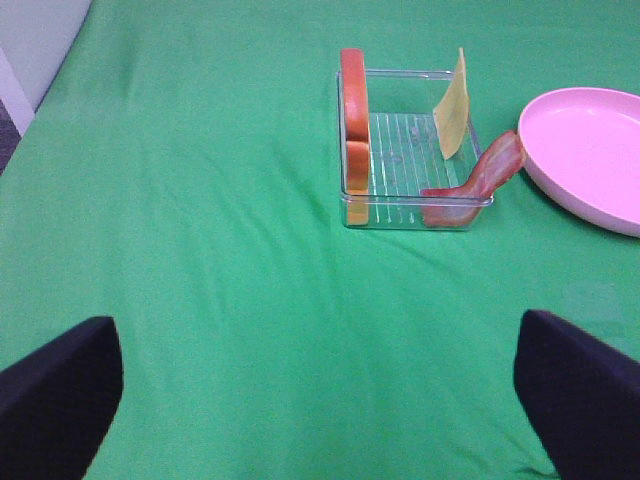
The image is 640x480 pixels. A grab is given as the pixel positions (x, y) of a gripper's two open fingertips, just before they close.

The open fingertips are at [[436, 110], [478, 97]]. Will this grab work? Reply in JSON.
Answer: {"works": true}

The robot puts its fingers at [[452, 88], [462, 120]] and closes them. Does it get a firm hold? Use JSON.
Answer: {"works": false, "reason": "too_narrow"}

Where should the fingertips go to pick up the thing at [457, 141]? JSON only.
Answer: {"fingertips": [[429, 97], [483, 106]]}

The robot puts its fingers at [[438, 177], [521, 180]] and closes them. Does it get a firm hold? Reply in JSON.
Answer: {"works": true}

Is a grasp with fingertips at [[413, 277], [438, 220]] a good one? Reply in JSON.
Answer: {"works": false, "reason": "finger_hits_object"}

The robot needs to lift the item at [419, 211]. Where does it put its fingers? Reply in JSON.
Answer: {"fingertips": [[409, 237], [422, 181]]}

